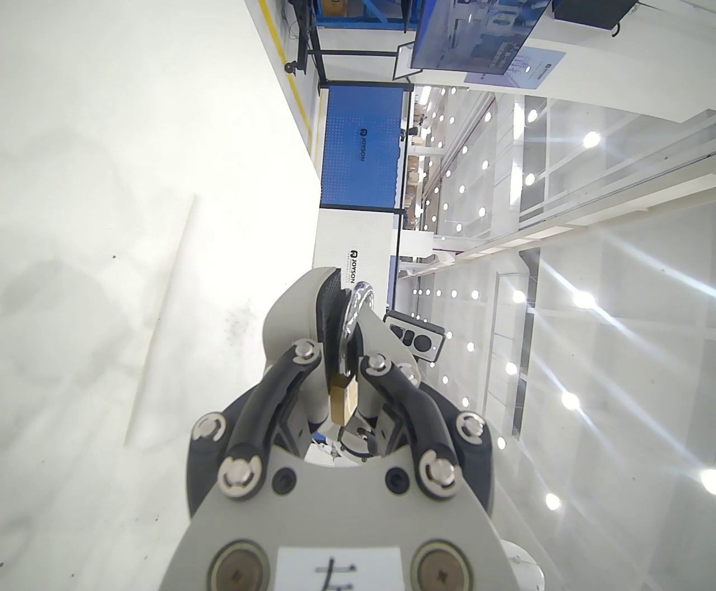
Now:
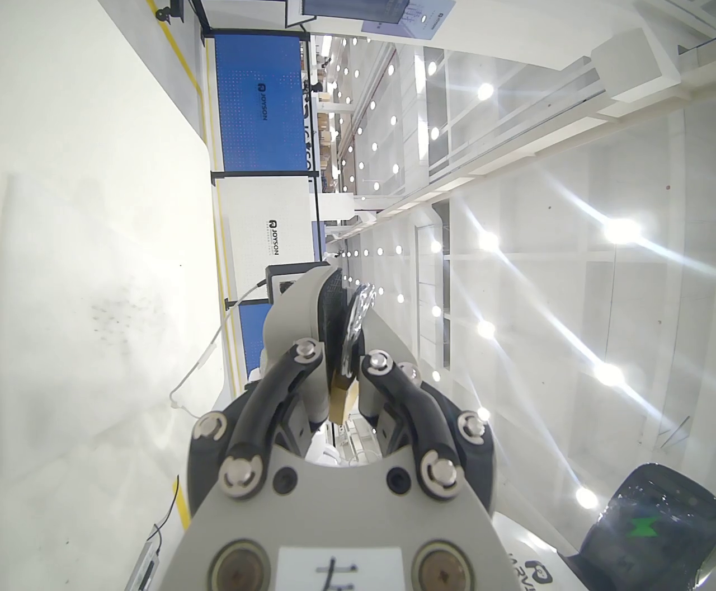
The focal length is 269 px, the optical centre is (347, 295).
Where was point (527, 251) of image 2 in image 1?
[631, 317]
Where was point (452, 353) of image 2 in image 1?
[524, 420]
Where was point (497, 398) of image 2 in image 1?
[573, 487]
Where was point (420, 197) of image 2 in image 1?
[507, 243]
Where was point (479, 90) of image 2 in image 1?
[585, 139]
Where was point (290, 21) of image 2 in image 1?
[397, 74]
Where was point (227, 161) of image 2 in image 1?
[324, 195]
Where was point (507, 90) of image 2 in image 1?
[616, 140]
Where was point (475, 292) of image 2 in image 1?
[561, 355]
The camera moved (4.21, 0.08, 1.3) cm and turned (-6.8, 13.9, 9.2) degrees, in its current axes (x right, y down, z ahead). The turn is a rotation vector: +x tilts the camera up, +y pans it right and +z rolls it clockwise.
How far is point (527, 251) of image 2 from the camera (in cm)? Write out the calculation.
In image 1: (631, 317)
Lens distortion: too large to triangulate
Depth by eye: about 394.0 cm
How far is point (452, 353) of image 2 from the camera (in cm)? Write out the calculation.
In image 1: (524, 420)
Lens distortion: small
With the camera's turn undone = (524, 420) rotated by (6.8, -13.9, -9.2) degrees = (450, 351)
Parallax in x = 450 - 452 = -2 px, too small to triangulate
Depth by eye: about 520.9 cm
